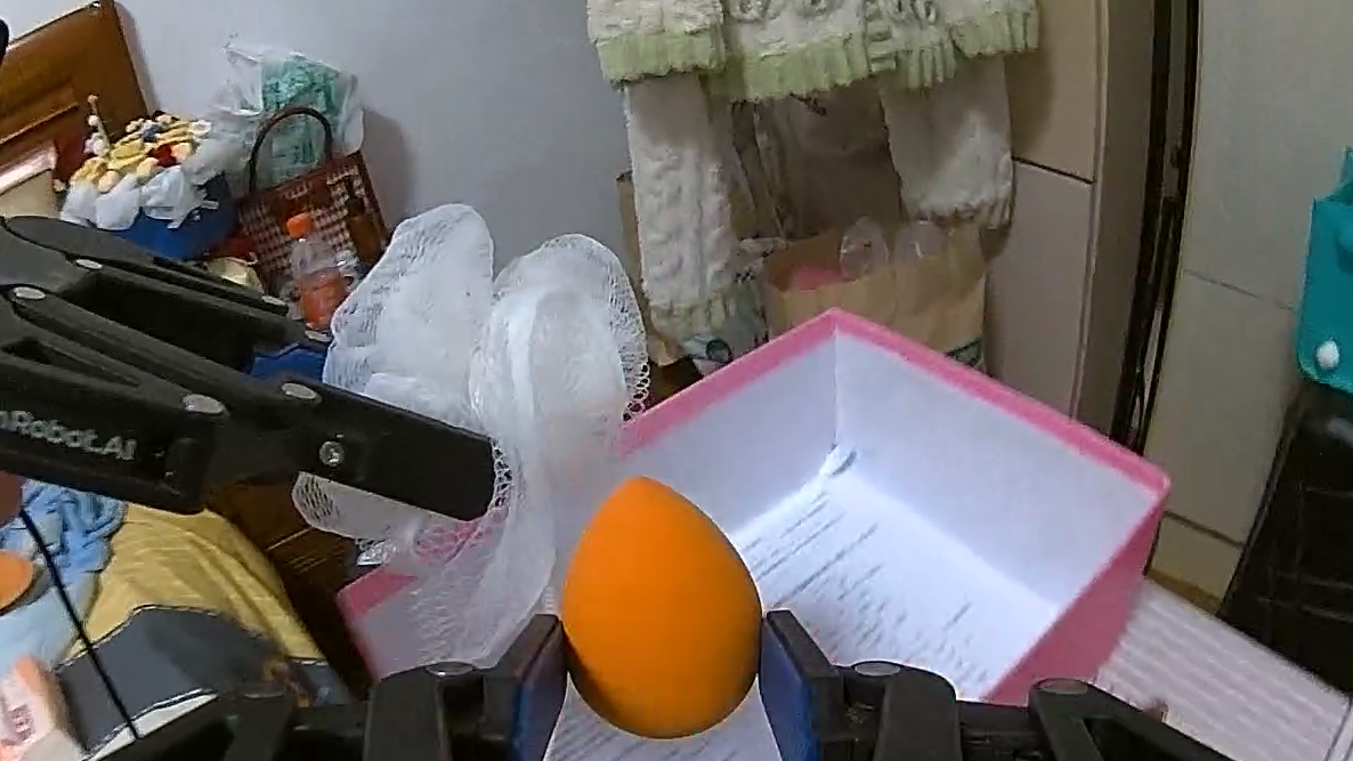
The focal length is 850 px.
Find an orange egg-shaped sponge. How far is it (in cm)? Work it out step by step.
Location: (657, 602)
Edges: (574, 551), (748, 690)
Size in the image = sqrt((748 - 574)**2 + (690 - 551)**2) = 223 px
Physical size ~ 3.9 cm
Distance = focal length * physical size / size in the image = 850 * 3.9 / 223 = 14.9 cm
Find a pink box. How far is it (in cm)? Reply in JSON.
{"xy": [936, 520], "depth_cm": 44.4}
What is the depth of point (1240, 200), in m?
0.792
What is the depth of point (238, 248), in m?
1.081
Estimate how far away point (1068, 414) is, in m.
1.296
